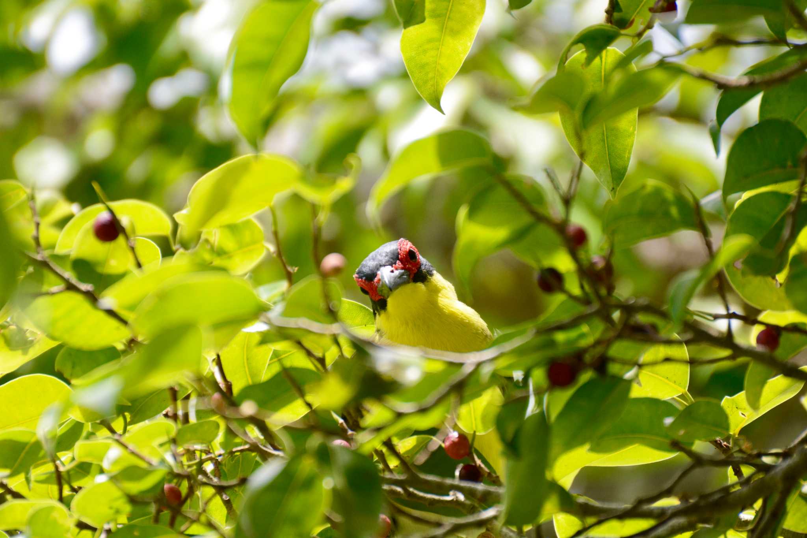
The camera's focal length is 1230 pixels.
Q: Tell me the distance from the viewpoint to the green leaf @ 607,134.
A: About 748mm
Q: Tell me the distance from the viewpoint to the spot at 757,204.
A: About 722mm
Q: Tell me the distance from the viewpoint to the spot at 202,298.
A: About 635mm
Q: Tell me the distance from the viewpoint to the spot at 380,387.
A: About 636mm
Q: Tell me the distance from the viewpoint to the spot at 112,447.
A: About 708mm
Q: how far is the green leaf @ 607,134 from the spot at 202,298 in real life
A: About 272mm
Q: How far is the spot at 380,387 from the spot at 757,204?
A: About 256mm
